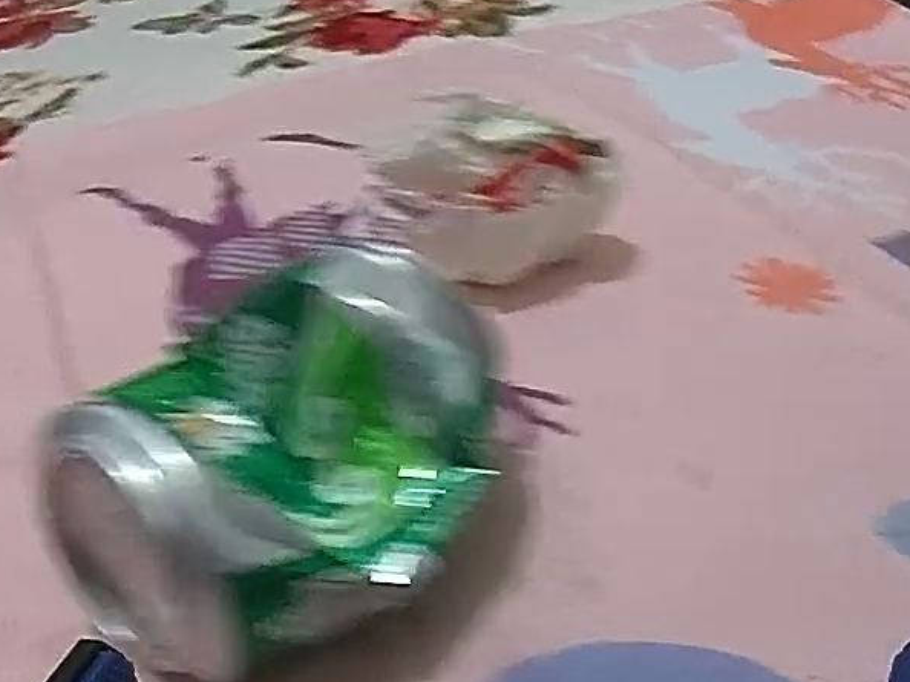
1. Which one is farther, camera-wise: the crushed green can at (278,463) or the pink blanket at (852,348)? Answer in JSON.
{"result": "pink blanket"}
2. What would you say the width of the crushed green can at (278,463) is? In millimetres, please. Roughly is fine. Answer in JSON.
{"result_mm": 107}
